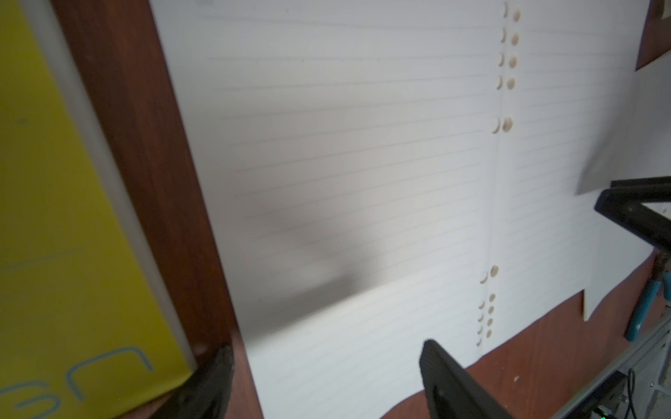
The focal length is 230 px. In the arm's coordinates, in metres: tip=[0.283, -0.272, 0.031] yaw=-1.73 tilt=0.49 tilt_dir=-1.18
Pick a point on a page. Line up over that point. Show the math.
Page: at (339, 101)
Where the gripper would land: (316, 319)
Offset right in the picture ≈ 0.010 m
Offset up in the picture ≈ 0.091 m
Picture right, in the arm's axes = (cos(yaw), sin(yaw)) = (cos(-1.73), sin(-1.73)) = (-0.159, -0.987)
Picture up, in the arm's axes = (-sin(yaw), cos(yaw)) = (0.987, -0.159)
Move = offset right · picture right + offset up · picture up = 0.010 · (-0.159, -0.987) + 0.091 · (0.987, -0.159) = (0.088, -0.024) m
Target = tip + move = (0.283, -0.272) + (0.088, -0.024) = (0.371, -0.296) m
Length of the move = √(0.088² + (-0.024)²) = 0.091 m
Already lined up (within 0.02 m)? 0.091 ≥ 0.02, so no
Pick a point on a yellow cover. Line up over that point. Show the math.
Yellow cover: at (92, 357)
Where the gripper would land: (316, 319)
Offset right in the picture ≈ -0.079 m
Offset up in the picture ≈ 0.011 m, after correcting for the viewing angle (in raw pixels, the point is below the landing spot)
Picture right, in the arm's axes = (cos(yaw), sin(yaw)) = (cos(-1.73), sin(-1.73)) = (-0.159, -0.987)
Picture up, in the arm's axes = (-sin(yaw), cos(yaw)) = (0.987, -0.159)
Move = offset right · picture right + offset up · picture up = -0.079 · (-0.159, -0.987) + 0.011 · (0.987, -0.159) = (0.023, 0.076) m
Target = tip + move = (0.283, -0.272) + (0.023, 0.076) = (0.306, -0.196) m
Length of the move = √(0.023² + 0.076²) = 0.079 m
Already lined up (within 0.02 m)? 0.079 ≥ 0.02, so no
